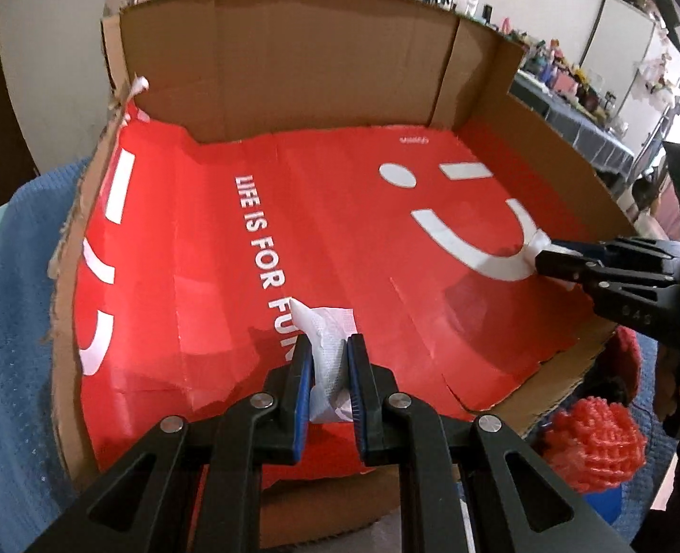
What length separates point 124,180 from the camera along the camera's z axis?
127 mm

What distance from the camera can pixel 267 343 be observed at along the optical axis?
0.132 meters

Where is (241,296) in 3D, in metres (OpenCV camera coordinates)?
(-0.050, 0.010, 0.145)

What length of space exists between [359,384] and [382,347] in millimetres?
55

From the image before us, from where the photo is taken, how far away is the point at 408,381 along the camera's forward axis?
12.8 cm

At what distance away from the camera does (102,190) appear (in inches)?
4.02

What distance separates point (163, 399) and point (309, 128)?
23.9 cm

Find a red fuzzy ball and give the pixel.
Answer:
[592,441]

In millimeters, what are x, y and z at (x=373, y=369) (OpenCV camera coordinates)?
(11, 31, 95)

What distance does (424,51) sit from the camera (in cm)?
20.2

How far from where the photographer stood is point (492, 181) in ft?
0.831

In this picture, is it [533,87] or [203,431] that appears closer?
[203,431]

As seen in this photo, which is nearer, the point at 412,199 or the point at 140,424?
the point at 140,424

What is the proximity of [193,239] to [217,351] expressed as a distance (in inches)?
2.62

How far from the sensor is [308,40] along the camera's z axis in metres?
0.169

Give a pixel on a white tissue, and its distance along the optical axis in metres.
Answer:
[326,341], 0.116 metres

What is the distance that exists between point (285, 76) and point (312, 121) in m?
0.053

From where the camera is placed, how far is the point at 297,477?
0.093 m

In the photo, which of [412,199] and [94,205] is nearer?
[94,205]
